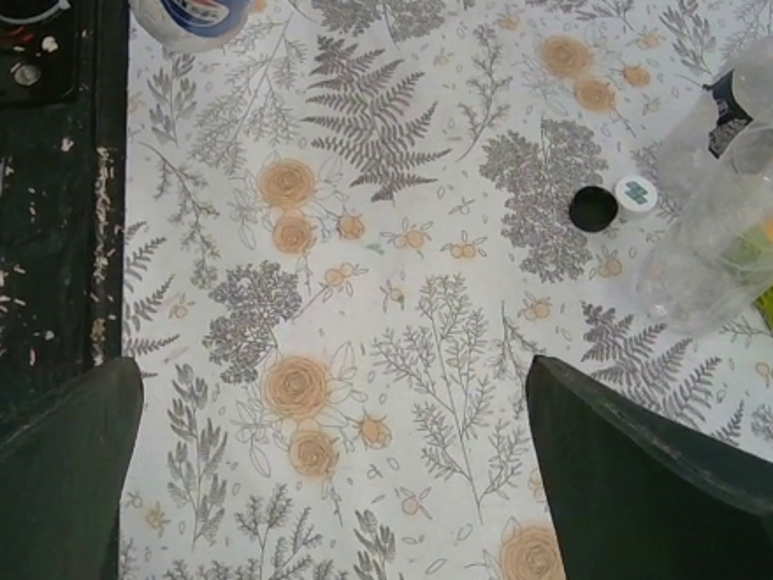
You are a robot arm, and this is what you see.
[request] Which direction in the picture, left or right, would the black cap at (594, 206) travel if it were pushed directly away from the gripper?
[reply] right
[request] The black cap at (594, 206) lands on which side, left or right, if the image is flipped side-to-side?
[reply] left
